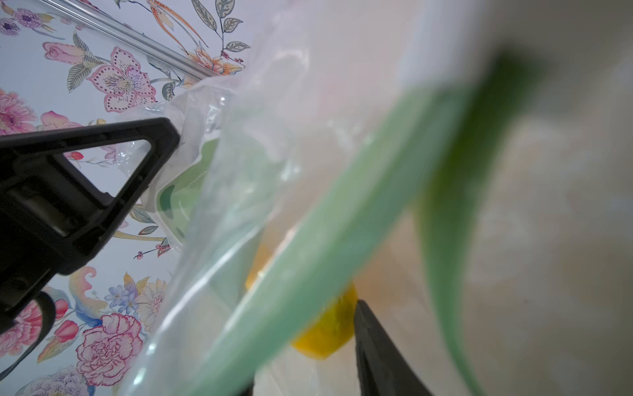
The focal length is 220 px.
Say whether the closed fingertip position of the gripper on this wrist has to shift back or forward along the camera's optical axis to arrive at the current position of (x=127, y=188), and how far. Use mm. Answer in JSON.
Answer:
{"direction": "forward", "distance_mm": 23}

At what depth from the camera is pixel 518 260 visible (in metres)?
0.09

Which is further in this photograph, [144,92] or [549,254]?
[144,92]

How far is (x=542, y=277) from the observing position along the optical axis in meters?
0.08

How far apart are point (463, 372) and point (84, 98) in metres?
0.85

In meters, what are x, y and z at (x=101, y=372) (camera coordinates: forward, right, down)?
(0.550, -0.515, 0.425)

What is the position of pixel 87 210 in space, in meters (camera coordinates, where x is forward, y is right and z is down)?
(0.112, -0.112, 0.010)

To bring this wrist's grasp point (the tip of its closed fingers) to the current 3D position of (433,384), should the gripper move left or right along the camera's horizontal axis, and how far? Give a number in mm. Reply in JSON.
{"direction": "right", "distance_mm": 55}

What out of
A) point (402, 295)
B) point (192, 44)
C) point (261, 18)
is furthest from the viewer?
point (192, 44)

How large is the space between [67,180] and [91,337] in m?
0.69

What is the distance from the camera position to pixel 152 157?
0.12m

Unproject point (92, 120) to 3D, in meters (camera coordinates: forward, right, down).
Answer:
(0.570, -0.559, -0.165)

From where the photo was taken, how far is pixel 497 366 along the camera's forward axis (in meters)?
0.08

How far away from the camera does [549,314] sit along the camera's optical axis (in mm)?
76

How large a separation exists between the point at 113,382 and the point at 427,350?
812 mm

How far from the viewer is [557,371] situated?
0.07m

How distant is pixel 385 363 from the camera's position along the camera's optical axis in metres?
0.06

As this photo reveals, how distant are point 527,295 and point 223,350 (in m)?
0.11

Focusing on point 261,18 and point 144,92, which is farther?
point 144,92

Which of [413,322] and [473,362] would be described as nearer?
[473,362]

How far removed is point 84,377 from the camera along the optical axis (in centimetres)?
53.4

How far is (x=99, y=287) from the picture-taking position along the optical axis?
560 millimetres

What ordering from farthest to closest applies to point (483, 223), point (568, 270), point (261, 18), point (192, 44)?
point (192, 44)
point (261, 18)
point (483, 223)
point (568, 270)

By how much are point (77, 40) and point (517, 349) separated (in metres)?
0.93

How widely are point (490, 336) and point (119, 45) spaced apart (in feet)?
2.96

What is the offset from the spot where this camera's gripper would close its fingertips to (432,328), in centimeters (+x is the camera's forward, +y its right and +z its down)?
(1.0, 5.8, 1.1)

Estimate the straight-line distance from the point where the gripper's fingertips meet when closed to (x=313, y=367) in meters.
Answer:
0.10
